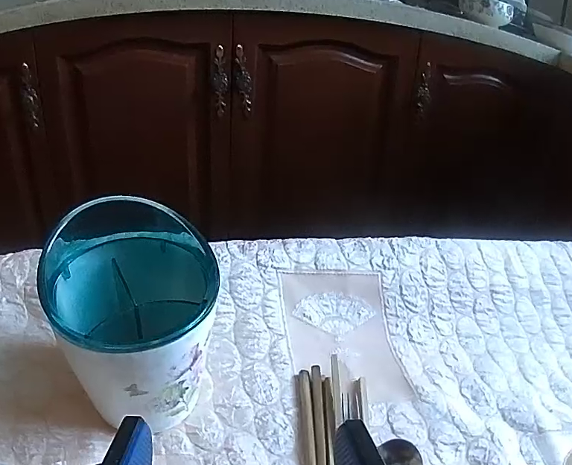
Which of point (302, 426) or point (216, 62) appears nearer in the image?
point (302, 426)

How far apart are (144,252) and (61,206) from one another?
0.77 metres

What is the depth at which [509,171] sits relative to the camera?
1.15 metres

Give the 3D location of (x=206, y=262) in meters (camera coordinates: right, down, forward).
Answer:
(-0.055, 0.020, 0.314)

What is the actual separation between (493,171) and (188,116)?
0.78 m

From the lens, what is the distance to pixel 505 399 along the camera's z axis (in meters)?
0.38

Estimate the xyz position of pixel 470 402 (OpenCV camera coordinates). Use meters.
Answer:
(0.170, 0.145, 0.371)

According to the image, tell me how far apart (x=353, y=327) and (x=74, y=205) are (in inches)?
31.75

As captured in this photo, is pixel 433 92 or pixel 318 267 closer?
pixel 318 267

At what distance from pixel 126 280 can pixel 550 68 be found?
1145mm

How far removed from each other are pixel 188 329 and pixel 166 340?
0.01 m

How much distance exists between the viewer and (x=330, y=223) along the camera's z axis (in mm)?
1150

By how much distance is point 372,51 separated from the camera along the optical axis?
935 millimetres

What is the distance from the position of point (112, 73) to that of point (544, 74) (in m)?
1.03

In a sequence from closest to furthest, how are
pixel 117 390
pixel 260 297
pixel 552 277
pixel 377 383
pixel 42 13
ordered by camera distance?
1. pixel 117 390
2. pixel 377 383
3. pixel 260 297
4. pixel 552 277
5. pixel 42 13

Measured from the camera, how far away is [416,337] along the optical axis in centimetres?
42.7

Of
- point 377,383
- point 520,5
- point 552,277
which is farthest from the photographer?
point 520,5

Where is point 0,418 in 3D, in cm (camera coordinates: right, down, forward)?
(-22.8, 14.0, 29.2)

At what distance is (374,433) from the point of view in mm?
338

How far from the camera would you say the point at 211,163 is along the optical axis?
1010 mm

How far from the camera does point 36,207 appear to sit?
3.192ft

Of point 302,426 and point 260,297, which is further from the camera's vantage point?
point 260,297

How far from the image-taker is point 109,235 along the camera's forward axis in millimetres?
329
